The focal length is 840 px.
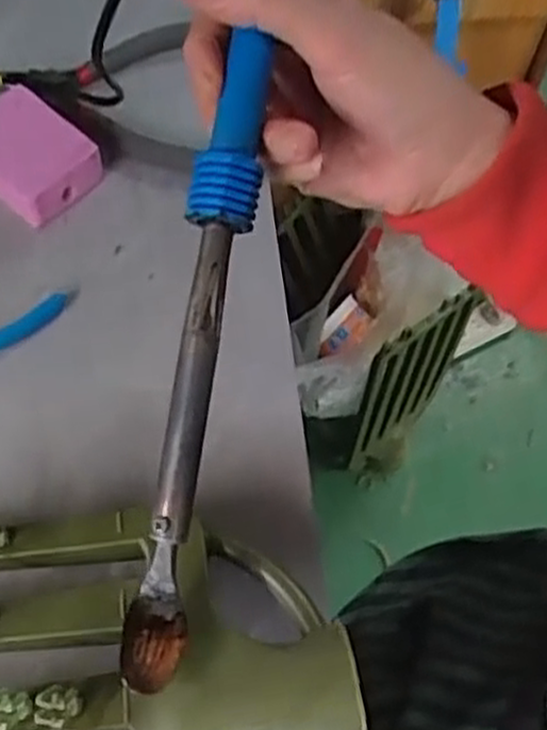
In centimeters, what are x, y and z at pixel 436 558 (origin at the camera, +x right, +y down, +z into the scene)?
(9.7, 11.5, 49.7)

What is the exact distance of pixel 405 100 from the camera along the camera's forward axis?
0.33 m

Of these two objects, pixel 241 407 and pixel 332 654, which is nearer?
pixel 332 654

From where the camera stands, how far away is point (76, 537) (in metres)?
0.35

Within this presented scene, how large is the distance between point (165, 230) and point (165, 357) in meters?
0.08

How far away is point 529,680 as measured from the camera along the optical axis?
1.301 feet

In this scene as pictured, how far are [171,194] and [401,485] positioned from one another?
819 millimetres

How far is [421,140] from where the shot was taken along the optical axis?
33.2 centimetres

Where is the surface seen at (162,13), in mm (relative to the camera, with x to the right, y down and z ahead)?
(-71, -220, 540)

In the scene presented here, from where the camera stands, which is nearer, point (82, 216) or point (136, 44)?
point (82, 216)

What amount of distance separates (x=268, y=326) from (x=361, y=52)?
14.9 centimetres

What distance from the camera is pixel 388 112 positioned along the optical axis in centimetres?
32.8

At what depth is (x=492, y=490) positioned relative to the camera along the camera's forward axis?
49.61 inches

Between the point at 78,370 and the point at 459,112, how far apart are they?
0.23 m

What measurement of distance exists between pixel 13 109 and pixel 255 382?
230 millimetres

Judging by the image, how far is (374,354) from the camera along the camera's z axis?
3.097 ft

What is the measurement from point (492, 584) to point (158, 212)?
283mm

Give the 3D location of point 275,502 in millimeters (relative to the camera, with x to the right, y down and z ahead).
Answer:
(1, 67, 404)

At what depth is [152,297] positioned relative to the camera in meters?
0.47

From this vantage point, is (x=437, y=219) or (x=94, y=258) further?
(x=94, y=258)

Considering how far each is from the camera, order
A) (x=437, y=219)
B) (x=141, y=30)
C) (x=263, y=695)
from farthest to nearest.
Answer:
(x=141, y=30)
(x=437, y=219)
(x=263, y=695)

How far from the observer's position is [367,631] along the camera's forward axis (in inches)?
18.64

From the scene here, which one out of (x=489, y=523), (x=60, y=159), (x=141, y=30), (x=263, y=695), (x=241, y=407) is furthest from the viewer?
(x=489, y=523)
